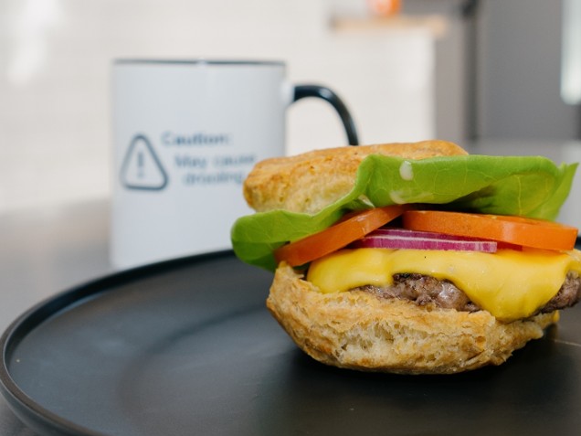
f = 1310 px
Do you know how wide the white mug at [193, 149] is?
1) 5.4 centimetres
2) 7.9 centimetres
2)
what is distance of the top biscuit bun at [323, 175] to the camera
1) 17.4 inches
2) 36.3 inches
1)
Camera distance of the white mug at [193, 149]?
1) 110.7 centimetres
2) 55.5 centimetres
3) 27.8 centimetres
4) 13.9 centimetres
2)
